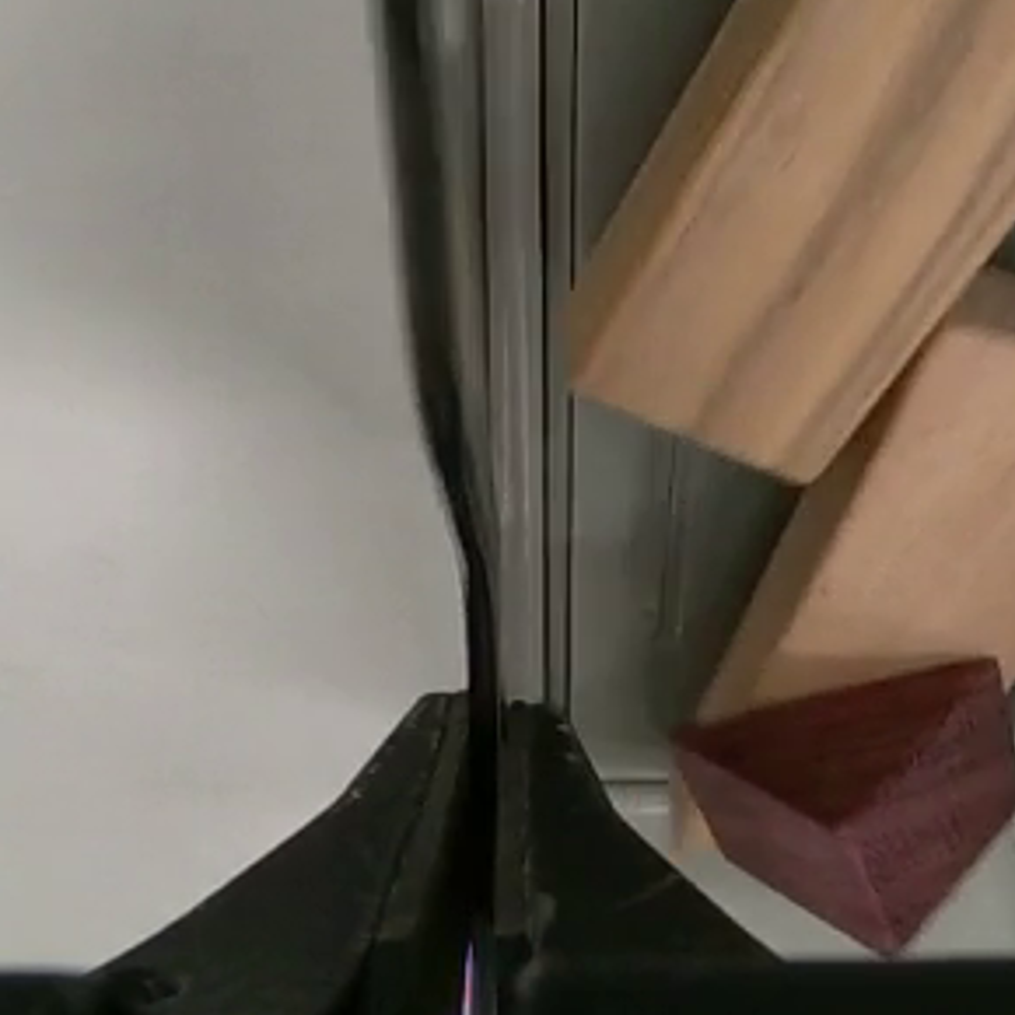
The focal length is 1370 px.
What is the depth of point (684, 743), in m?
0.173
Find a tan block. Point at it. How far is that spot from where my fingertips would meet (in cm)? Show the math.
Where the fingertips would meet: at (484, 725), depth ≈ 14.9 cm
Tan block: at (943, 12), depth ≈ 11.1 cm
Ahead = object depth − fingertip depth = 11.1 − 14.9 = -3.8 cm
Right of the fingertips ≈ 3.9 cm
Down from the fingertips ≈ -6.2 cm
Straight-line distance = √(ahead² + right² + down²) = √((-3.8)² + 3.9² + (-6.2)²) = 8.3 cm
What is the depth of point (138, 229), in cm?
15.9
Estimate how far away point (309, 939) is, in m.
0.083
